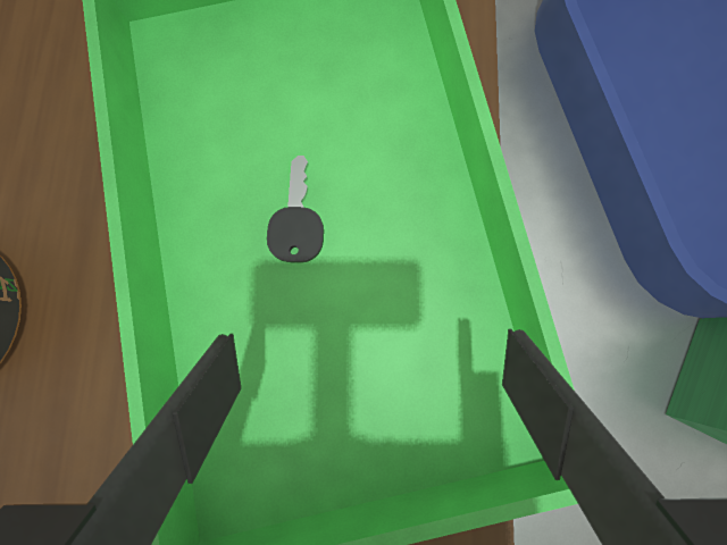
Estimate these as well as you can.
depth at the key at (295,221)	171 millimeters
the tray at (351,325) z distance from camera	167 millimeters
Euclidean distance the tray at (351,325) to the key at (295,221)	53 millimeters
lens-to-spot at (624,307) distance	170 millimeters
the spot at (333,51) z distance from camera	189 millimeters
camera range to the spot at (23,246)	178 millimeters
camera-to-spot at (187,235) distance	174 millimeters
